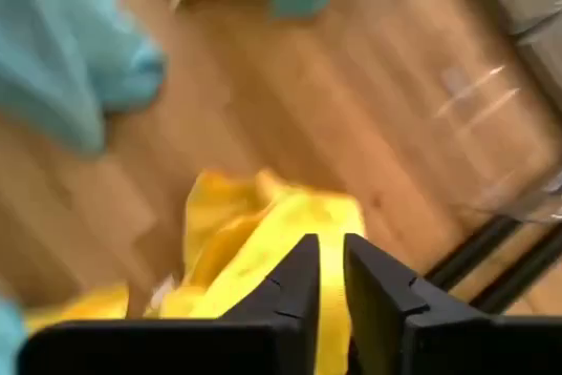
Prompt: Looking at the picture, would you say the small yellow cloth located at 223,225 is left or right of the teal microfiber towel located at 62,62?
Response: right

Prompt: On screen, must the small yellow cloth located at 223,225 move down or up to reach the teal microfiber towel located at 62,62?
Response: up

